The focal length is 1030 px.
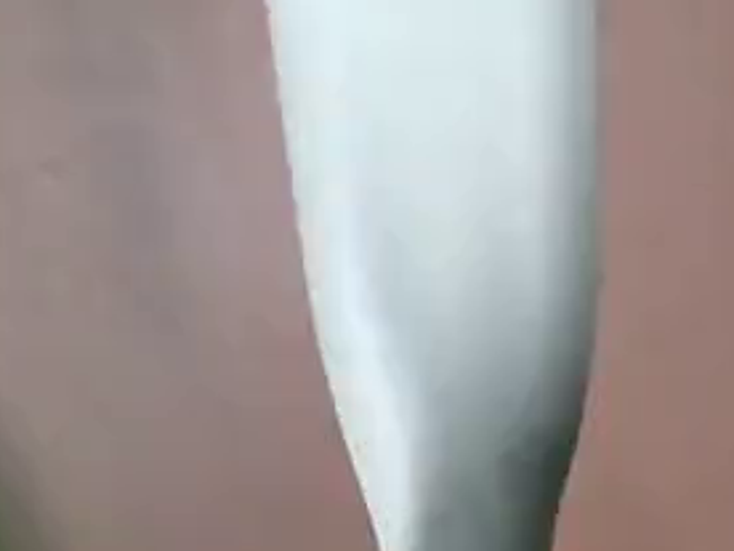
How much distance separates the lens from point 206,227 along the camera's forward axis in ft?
1.29

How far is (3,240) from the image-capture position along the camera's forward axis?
433mm

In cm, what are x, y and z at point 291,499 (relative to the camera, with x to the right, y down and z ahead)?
(-3.1, 9.6, 44.8)

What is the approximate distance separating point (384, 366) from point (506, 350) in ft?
0.05

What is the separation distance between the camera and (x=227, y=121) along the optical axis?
0.36 m

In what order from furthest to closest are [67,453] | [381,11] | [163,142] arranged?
1. [67,453]
2. [163,142]
3. [381,11]

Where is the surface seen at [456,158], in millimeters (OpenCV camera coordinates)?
(10, -13, 114)

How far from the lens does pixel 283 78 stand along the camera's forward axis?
12.0 cm

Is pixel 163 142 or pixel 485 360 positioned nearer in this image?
pixel 485 360

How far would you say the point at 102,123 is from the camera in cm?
38.6

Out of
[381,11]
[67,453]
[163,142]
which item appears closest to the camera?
[381,11]

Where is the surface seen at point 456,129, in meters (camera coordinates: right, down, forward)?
(0.010, -0.016, 0.113)

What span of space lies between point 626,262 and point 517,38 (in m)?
0.23

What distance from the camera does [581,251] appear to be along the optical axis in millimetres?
120

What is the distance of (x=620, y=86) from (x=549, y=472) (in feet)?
0.67

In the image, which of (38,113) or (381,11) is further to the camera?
(38,113)

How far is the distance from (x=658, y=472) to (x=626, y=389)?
0.04 metres

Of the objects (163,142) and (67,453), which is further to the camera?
(67,453)

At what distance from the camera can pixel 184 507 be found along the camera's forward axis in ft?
1.56

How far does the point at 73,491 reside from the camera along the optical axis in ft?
1.64

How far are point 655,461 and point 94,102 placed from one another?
0.775 ft

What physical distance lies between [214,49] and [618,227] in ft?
0.47

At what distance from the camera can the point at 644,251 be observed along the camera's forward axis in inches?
12.83
